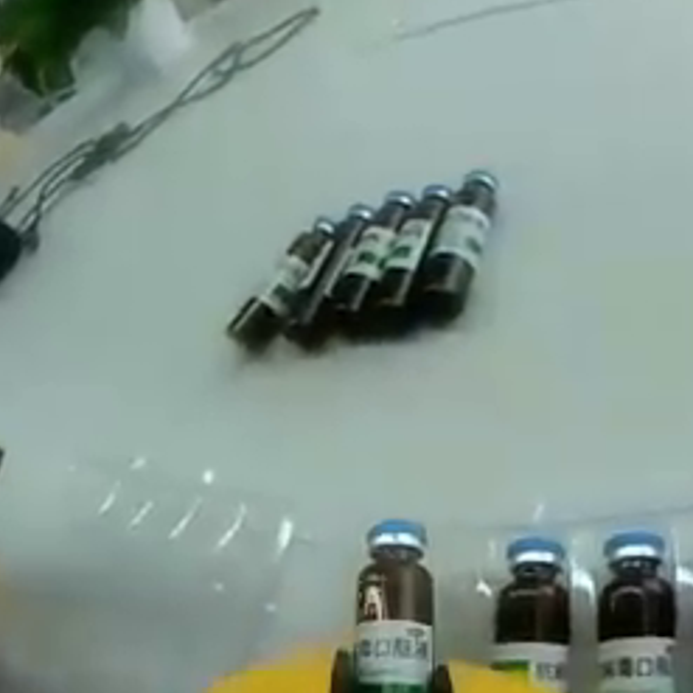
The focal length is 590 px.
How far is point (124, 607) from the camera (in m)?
0.196
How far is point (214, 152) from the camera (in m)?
0.424
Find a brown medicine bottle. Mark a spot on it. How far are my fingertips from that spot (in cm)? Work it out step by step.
Where the fingertips would meet: pixel (462, 612), depth ≈ 12.8 cm
Brown medicine bottle: pixel (265, 312), depth ≈ 24.1 cm
Forward = object depth - fingertip depth = 24.1 - 12.8 = 11.3 cm
Right of the fingertips ≈ -7.3 cm
Down from the fingertips ≈ -8.0 cm
Total distance = √(forward² + right² + down²) = √(11.3² + (-7.3)² + (-8.0)²) = 15.7 cm
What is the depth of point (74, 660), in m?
0.190
